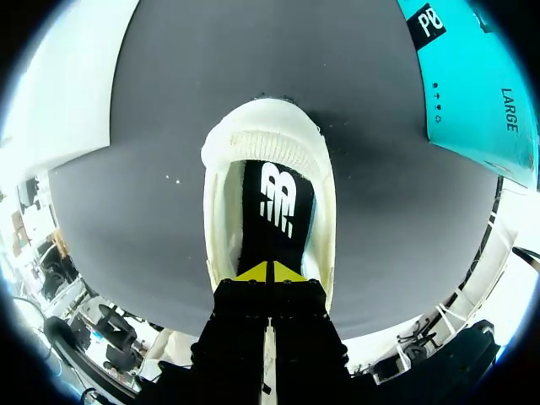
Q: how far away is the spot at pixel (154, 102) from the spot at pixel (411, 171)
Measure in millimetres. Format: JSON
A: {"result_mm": 304}
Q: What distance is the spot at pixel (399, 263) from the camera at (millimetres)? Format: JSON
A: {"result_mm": 205}
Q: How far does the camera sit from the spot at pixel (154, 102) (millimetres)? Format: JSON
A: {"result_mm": 145}
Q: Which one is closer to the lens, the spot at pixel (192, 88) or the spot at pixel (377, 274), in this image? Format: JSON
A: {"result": "spot at pixel (192, 88)"}
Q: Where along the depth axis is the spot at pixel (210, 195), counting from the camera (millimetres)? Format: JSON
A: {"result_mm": 93}
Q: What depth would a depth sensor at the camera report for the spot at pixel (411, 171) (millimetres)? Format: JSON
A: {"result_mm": 162}
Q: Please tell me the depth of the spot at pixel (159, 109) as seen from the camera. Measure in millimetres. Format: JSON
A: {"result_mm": 148}
